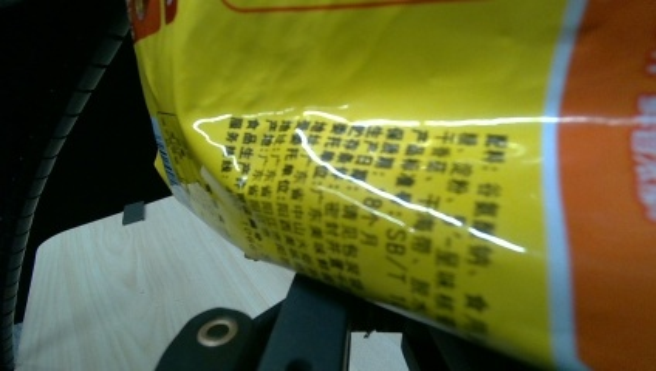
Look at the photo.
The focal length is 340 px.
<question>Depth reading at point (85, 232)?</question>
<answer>Approximately 13.6 inches.</answer>
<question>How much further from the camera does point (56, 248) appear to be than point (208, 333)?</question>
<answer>Something like 10.3 inches.</answer>
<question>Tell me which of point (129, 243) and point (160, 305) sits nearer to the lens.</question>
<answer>The nearer one is point (160, 305).</answer>
